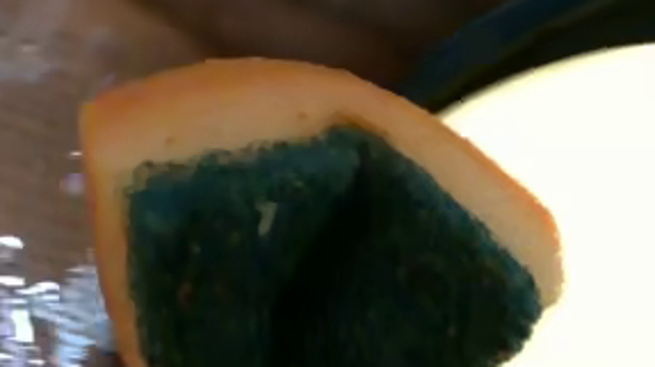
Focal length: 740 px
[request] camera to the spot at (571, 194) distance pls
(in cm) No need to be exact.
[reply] Roughly 17 centimetres.
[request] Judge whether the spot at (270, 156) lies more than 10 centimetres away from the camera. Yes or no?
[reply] No.
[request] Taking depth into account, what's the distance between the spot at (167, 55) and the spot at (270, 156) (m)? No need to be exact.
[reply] Roughly 0.09 metres.
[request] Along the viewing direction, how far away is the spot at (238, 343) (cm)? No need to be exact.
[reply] Roughly 7 centimetres.
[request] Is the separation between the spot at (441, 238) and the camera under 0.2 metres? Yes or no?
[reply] Yes.
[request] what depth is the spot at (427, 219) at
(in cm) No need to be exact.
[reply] Roughly 7 centimetres.
